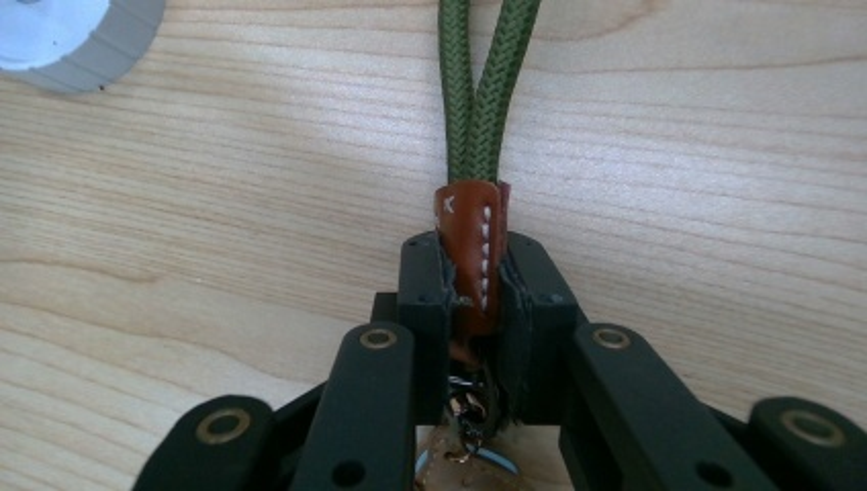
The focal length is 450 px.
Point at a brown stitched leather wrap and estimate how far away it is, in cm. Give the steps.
Position in the image: (471, 203)
Edges: (464, 361), (472, 181)
Size in the image = √((472 − 464)² + (361 − 181)²) = 180 px
Physical size ≈ 3.5 cm
Distance from the camera = focal length × physical size / size in the image = 450 × 3.5 / 180 = 8.8 cm
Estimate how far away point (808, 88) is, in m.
0.104
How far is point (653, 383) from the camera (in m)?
0.061
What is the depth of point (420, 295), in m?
0.075
